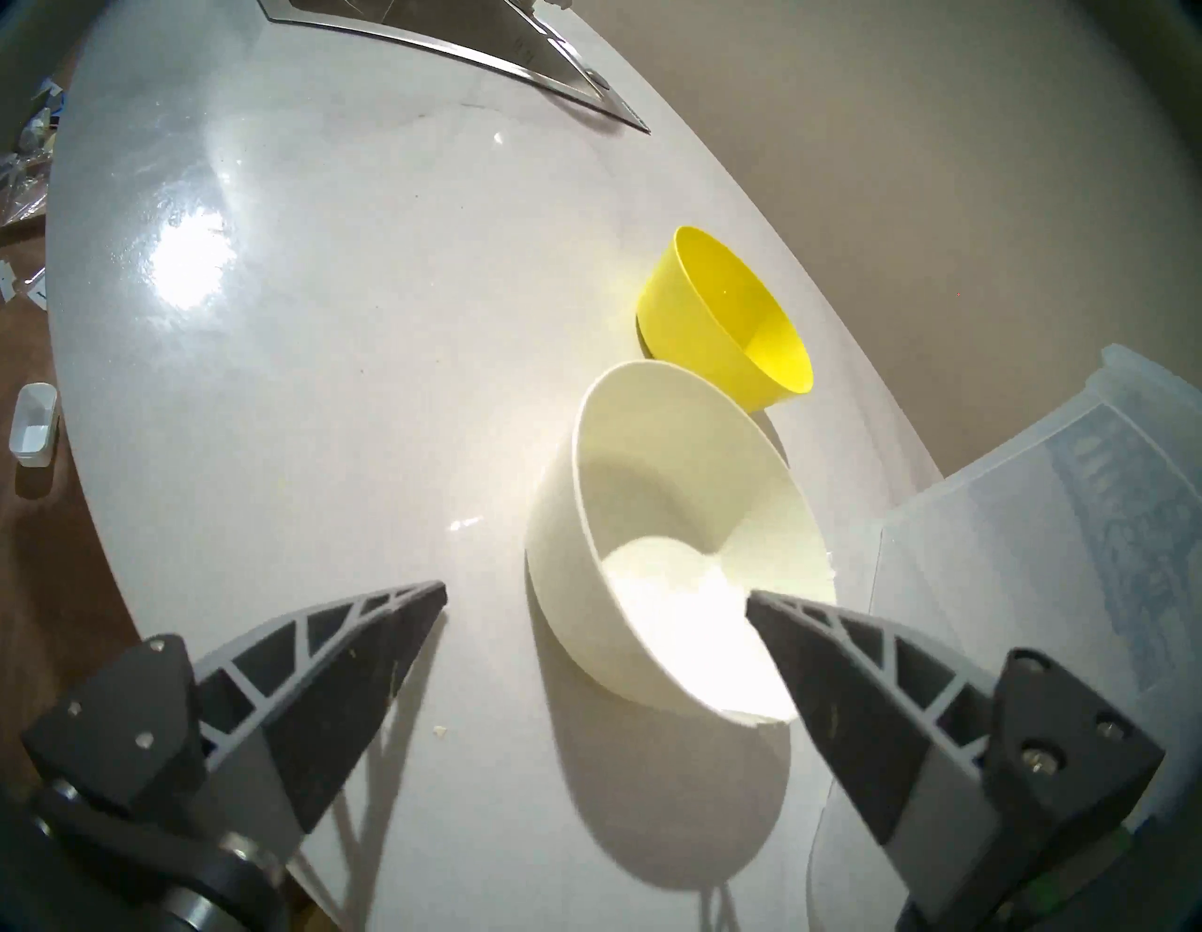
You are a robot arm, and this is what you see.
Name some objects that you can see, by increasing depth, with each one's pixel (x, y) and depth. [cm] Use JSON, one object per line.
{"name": "white plastic cup", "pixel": [652, 526], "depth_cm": 18.2}
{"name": "yellow plastic cup", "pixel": [701, 310], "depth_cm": 21.4}

